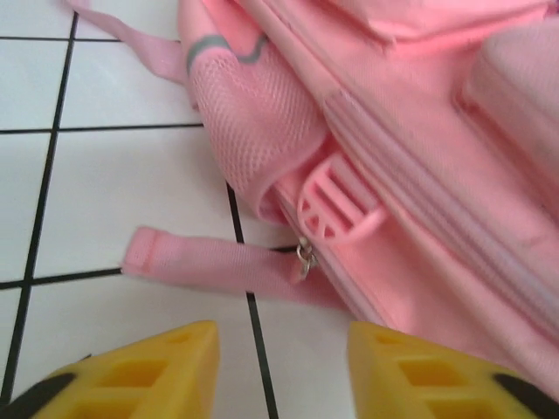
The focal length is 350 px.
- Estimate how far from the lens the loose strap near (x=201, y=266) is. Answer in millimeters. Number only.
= 171
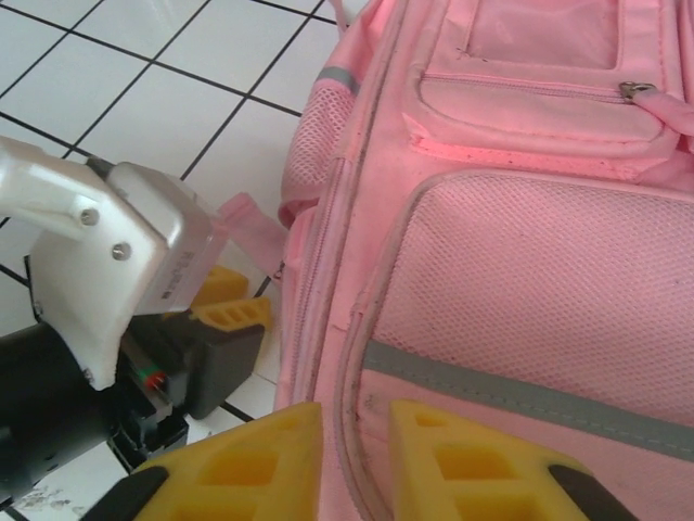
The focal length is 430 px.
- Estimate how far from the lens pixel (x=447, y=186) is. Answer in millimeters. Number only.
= 161
